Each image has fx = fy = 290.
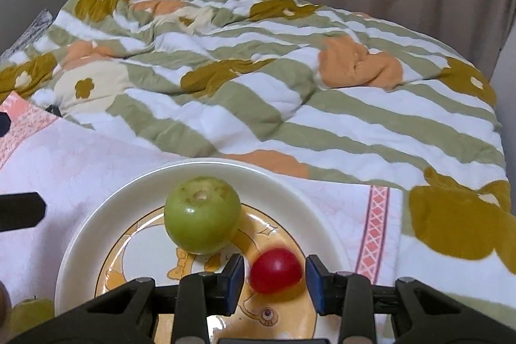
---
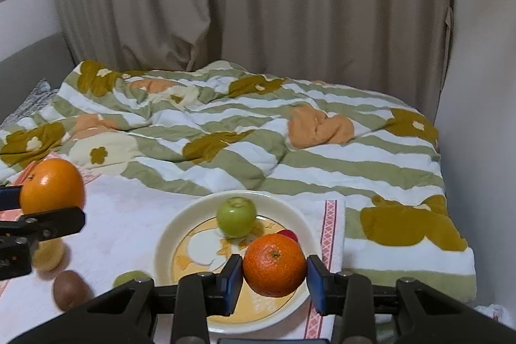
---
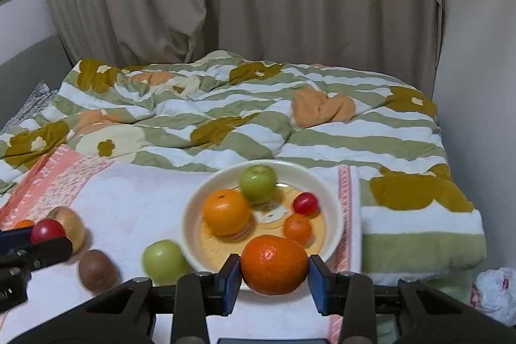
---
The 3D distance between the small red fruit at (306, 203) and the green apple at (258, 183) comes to 2.6 in.
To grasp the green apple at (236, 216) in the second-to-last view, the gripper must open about 2.0 in.
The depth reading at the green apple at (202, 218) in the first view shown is 6.6 in.
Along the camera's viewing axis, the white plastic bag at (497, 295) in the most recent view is 19.5 in out.
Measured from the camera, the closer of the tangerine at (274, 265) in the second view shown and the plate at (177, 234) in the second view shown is the tangerine.
